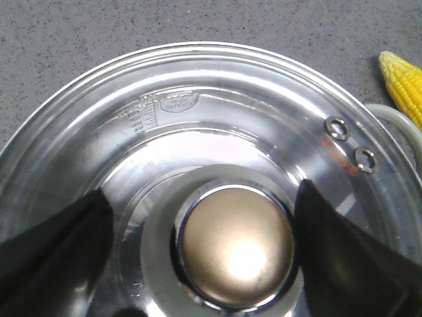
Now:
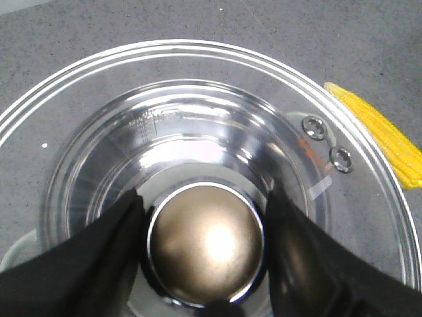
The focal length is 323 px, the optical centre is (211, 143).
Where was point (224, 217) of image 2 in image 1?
moved
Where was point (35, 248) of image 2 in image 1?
out of view
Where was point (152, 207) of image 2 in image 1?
moved
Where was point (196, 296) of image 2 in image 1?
moved
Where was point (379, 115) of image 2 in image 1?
out of view
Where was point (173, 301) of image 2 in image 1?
moved
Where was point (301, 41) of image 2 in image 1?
out of view
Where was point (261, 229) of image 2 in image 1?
moved
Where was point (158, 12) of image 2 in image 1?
out of view
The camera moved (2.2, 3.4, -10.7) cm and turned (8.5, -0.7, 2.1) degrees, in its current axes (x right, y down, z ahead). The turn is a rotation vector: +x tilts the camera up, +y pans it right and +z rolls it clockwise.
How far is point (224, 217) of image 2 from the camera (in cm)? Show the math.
Match in image 1: it moved, so can't triangulate
Depth ~ 10.5 cm
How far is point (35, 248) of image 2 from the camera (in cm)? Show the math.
Match in image 1: out of view, so can't triangulate
Depth ~ 25.8 cm
